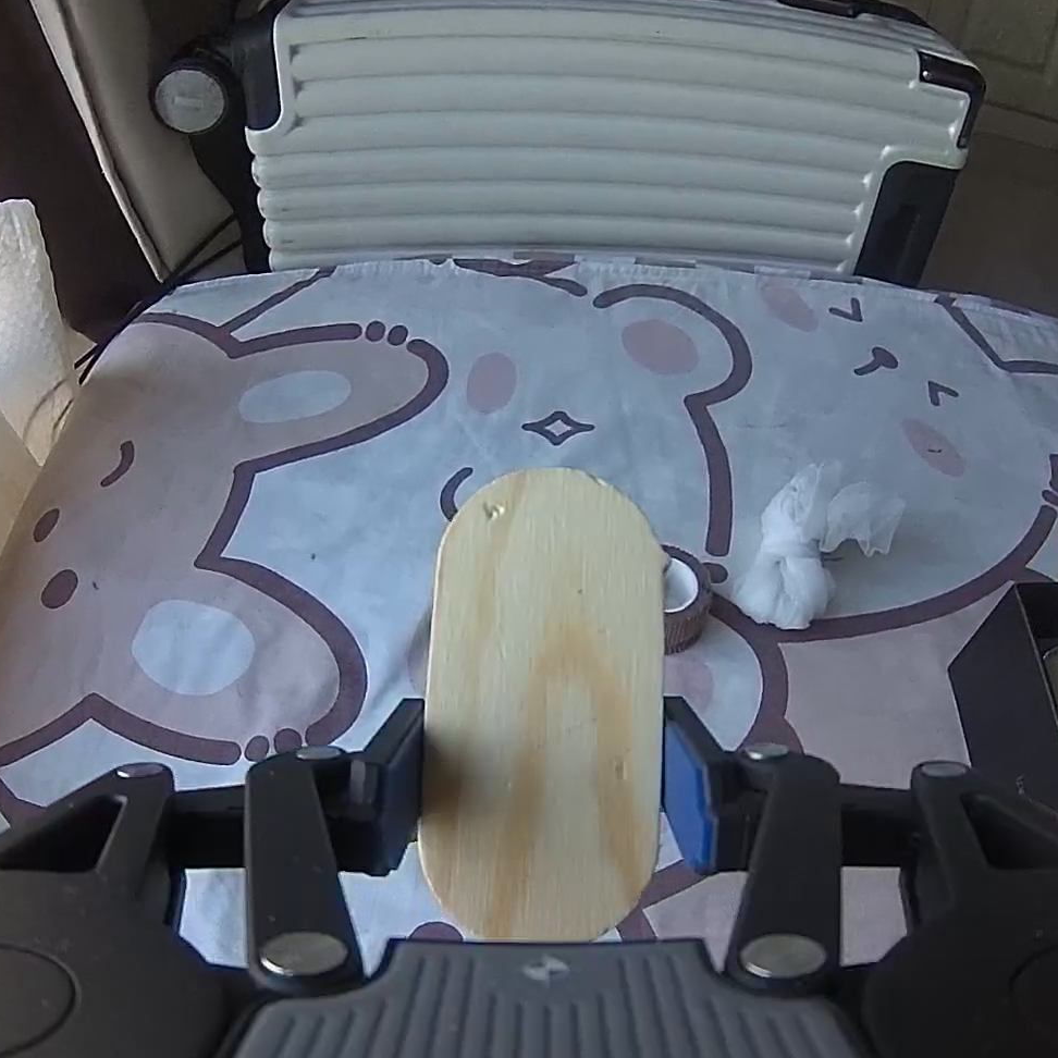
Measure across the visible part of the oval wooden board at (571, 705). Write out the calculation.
Actual span ≈ 4.2 cm
Edges: (426, 700), (661, 709)
Apparent span = √((661 - 426)² + (709 - 700)²) = 235 px
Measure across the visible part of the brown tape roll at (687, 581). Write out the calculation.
Actual span ≈ 4.2 cm
Edges: (687, 552), (688, 646)
Apparent span = √((688 - 687)² + (646 - 552)²) = 94 px
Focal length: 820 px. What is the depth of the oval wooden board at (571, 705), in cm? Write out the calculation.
Distance from the camera = focal length · actual span / apparent span = 820 · 4.2 / 235 = 14.7 cm
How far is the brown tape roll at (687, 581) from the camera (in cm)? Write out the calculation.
Distance from the camera = focal length · actual span / apparent span = 820 · 4.2 / 94 = 36.6 cm
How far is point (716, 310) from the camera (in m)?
0.506
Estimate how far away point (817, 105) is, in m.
0.445
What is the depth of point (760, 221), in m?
0.517
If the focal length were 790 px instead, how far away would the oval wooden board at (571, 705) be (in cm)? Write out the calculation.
Distance from the camera = focal length · actual span / apparent span = 790 · 4.2 / 235 = 14.1 cm
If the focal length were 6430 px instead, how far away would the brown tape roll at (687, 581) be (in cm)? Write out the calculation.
Distance from the camera = focal length · actual span / apparent span = 6430 · 4.2 / 94 = 287.3 cm
